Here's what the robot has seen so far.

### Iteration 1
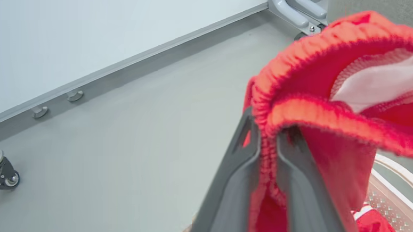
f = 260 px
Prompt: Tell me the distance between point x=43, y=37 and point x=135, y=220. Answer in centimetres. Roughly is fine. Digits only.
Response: 40

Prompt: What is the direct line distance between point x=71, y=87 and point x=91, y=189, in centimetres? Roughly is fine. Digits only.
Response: 25

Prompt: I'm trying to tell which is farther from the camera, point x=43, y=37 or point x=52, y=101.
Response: point x=52, y=101


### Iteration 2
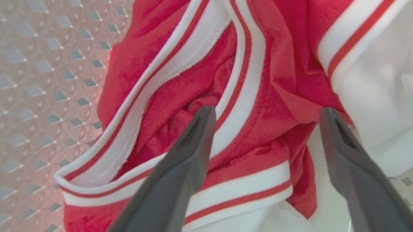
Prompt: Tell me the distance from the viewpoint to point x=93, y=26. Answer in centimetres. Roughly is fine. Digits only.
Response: 14

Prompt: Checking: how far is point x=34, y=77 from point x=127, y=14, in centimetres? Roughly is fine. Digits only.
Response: 6

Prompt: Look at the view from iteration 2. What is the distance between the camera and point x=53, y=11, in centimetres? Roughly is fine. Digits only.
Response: 12


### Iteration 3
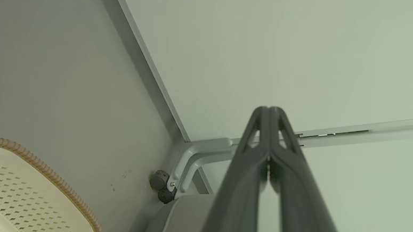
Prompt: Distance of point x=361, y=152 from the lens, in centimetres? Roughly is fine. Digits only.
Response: 86

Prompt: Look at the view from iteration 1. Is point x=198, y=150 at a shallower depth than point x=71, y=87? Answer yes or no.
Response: Yes.

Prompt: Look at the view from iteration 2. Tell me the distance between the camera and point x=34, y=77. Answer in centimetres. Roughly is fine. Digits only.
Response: 13

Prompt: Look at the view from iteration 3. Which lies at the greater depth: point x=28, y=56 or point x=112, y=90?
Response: point x=112, y=90

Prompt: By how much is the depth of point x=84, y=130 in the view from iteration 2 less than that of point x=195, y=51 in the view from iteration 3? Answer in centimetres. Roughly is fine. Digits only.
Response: 62

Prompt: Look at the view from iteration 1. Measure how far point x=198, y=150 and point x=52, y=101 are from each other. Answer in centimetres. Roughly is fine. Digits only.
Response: 44

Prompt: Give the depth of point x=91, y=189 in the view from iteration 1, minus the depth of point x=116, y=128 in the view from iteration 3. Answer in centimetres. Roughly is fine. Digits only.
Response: -22

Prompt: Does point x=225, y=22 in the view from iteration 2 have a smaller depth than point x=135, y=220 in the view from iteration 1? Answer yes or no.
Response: Yes.

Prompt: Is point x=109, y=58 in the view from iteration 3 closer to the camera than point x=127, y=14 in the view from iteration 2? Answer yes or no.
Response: No.

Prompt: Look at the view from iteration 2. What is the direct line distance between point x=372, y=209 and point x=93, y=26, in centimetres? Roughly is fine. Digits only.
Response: 15

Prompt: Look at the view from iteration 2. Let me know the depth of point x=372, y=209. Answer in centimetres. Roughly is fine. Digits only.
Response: 6

